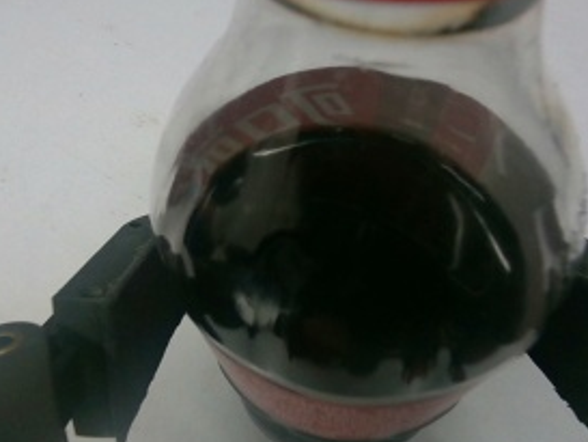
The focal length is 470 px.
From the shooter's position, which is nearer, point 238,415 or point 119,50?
point 238,415

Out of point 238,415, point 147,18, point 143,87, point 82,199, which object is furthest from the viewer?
point 147,18

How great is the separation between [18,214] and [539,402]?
0.200m

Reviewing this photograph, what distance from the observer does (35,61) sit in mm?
241

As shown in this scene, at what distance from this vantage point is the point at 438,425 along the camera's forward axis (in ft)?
0.458

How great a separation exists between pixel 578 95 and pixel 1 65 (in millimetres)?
284

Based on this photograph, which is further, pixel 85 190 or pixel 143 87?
pixel 143 87

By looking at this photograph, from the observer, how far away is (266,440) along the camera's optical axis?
0.140 meters

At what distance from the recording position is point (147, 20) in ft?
0.839

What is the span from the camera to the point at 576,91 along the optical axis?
0.211 meters

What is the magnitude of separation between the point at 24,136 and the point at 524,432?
8.97 inches

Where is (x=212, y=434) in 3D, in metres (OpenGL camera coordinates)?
(-0.025, -0.064, -0.142)

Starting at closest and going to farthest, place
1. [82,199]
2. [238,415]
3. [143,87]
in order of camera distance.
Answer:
[238,415] → [82,199] → [143,87]

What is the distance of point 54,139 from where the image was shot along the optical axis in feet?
0.690

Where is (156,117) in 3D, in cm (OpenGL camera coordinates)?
(-6.3, 4.8, -21.5)

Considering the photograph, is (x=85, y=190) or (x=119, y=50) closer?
(x=85, y=190)

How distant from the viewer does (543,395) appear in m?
0.143

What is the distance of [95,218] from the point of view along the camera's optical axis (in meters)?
0.186

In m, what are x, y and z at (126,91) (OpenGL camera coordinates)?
(-0.081, 0.063, -0.225)

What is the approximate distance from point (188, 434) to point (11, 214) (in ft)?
0.381

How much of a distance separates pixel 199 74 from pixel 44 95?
7.7cm

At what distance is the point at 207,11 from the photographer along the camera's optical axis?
257mm

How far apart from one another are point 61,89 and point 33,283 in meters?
0.106
